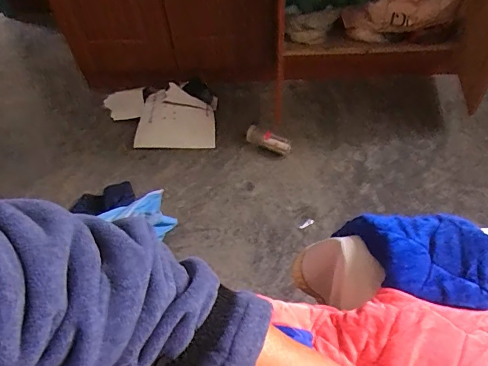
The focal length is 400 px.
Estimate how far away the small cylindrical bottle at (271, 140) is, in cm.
131.6
